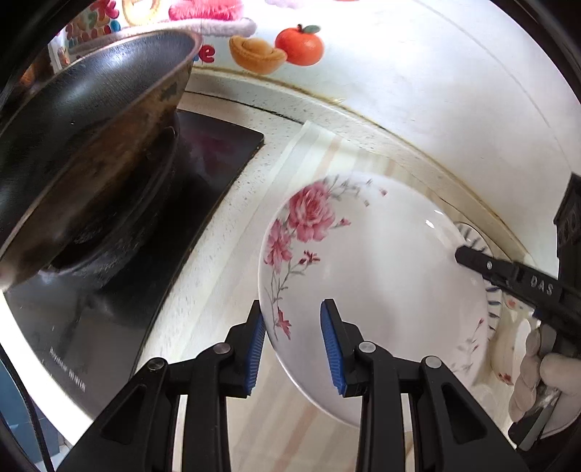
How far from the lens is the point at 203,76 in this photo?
261 mm

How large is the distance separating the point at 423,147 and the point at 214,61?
34.6 cm

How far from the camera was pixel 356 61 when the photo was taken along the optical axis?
0.191 metres

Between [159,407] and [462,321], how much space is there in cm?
21.4

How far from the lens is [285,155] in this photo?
0.865 ft

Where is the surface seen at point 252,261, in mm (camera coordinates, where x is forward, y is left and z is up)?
(211, 36, -16)

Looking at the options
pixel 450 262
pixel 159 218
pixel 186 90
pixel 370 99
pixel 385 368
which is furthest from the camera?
pixel 186 90

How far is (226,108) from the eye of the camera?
280mm

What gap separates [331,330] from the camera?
0.297ft

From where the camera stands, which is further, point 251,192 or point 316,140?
point 316,140

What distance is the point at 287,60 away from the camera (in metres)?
0.220

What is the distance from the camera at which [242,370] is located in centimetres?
6.8

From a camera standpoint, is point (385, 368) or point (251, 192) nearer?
point (385, 368)

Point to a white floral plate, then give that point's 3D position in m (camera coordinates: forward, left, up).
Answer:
[367,276], at (0.159, -0.058, -0.023)

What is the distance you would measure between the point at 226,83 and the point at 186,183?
0.610 feet

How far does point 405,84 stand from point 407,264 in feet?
0.719

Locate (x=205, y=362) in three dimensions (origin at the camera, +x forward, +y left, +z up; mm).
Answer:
(66, 30, -41)

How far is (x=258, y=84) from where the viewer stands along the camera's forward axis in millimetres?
259
